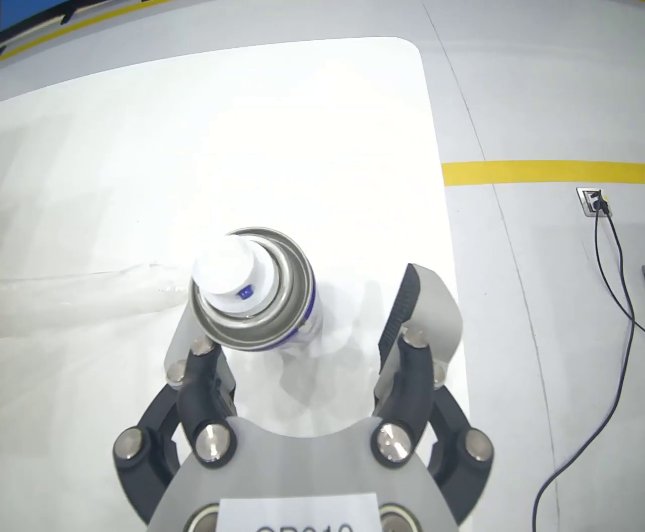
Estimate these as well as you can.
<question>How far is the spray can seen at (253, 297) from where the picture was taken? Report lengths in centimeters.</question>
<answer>6.7</answer>
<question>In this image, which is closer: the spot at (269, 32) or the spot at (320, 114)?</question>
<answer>spot at (320, 114)</answer>
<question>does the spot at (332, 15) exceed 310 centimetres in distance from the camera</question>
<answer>no</answer>
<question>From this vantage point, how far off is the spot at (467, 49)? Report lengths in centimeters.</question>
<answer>112.6</answer>
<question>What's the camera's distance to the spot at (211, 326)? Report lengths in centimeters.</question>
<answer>7.8</answer>
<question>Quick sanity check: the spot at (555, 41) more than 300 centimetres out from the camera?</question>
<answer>no</answer>
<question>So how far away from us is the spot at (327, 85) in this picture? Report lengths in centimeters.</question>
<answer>23.5</answer>
